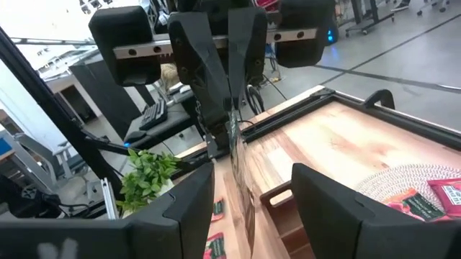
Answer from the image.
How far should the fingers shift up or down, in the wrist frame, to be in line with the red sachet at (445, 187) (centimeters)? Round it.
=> down by 13 cm
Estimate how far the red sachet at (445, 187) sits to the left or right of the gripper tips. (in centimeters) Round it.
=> right by 29 cm
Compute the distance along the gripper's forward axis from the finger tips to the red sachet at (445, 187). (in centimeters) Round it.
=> 18 cm
